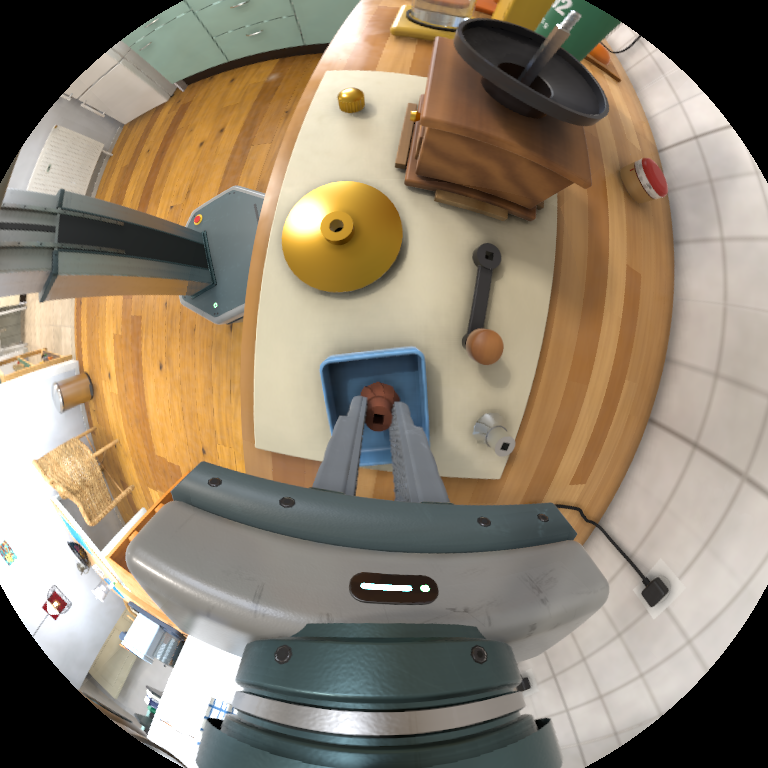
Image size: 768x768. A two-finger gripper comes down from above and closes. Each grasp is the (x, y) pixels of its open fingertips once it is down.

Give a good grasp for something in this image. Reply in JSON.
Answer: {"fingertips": [[329, 107], [375, 101]]}

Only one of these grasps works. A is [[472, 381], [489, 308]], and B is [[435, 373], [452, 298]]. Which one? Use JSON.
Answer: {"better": "A", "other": "slips"}

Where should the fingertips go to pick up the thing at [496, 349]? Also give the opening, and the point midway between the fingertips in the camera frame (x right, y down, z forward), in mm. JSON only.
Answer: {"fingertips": [[466, 370], [483, 316]], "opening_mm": 49, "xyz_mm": [78, -34, 212]}

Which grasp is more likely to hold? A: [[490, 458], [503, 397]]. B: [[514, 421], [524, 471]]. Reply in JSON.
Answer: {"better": "A", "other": "slips"}

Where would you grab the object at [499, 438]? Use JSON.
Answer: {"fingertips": [[488, 459], [493, 397]]}

